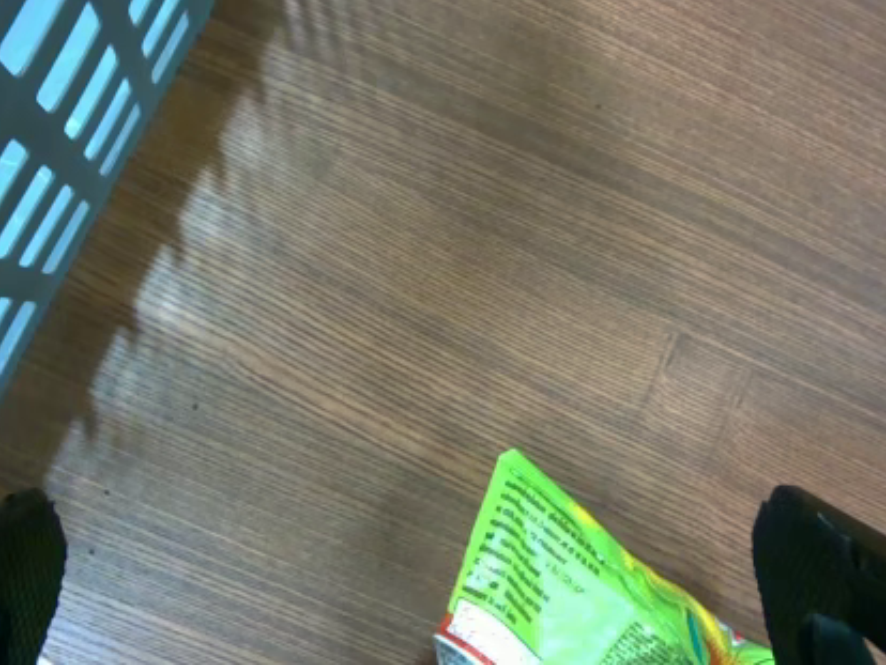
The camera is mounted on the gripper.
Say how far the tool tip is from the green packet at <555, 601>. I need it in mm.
184 millimetres
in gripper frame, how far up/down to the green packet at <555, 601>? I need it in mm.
down by 142 millimetres
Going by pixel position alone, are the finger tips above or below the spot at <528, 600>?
above
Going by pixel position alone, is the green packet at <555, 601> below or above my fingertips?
below
